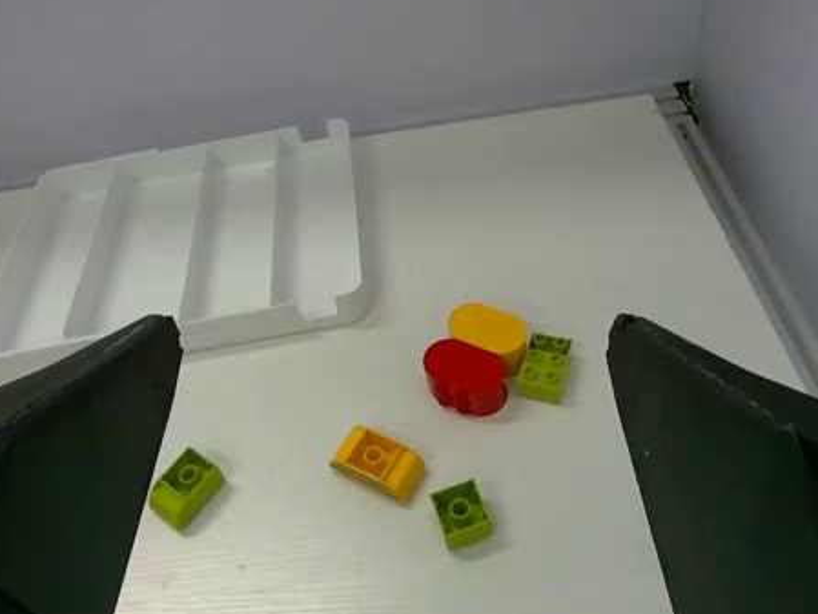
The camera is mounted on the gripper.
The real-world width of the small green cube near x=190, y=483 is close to 49 mm.
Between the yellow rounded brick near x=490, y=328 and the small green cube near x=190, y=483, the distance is 245 mm.
